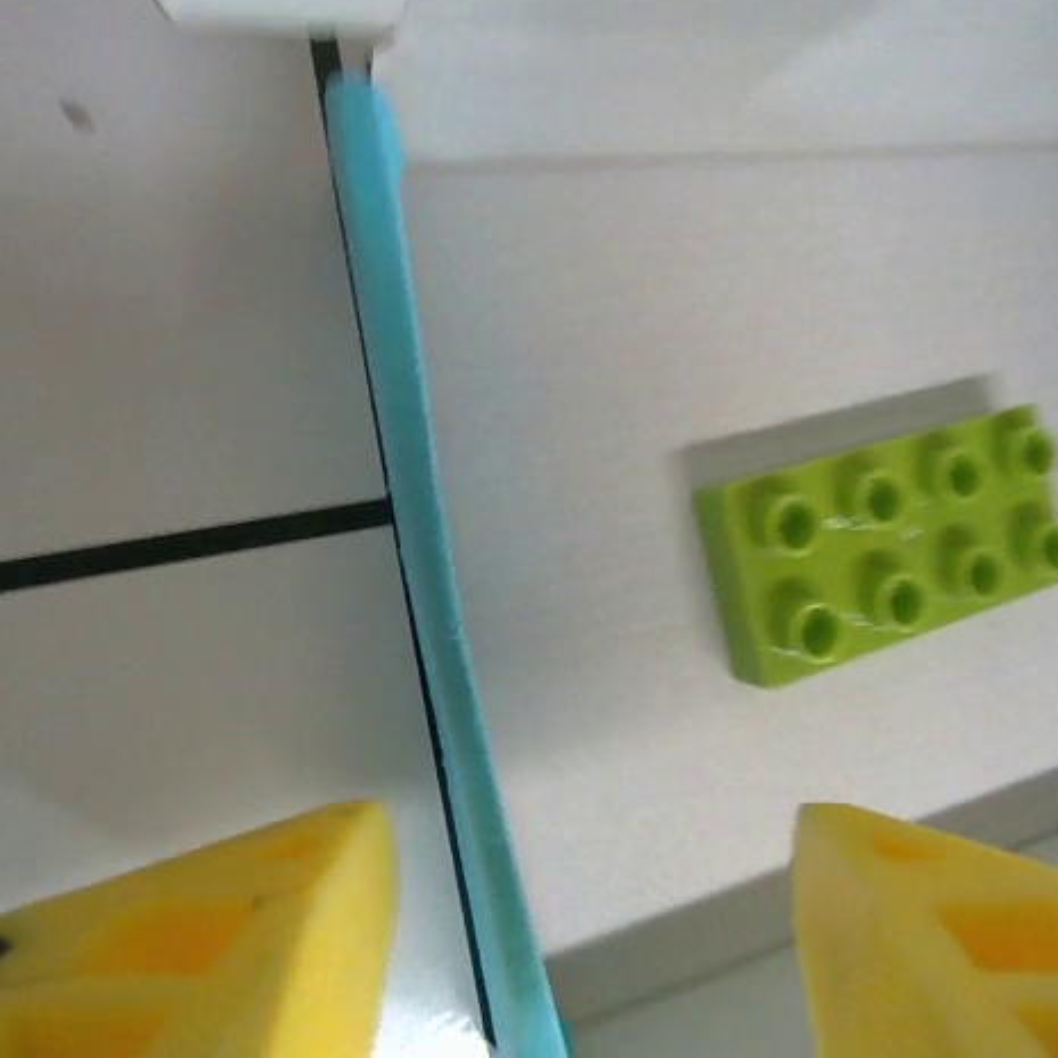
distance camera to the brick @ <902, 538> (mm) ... 145
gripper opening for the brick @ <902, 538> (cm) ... 3.1
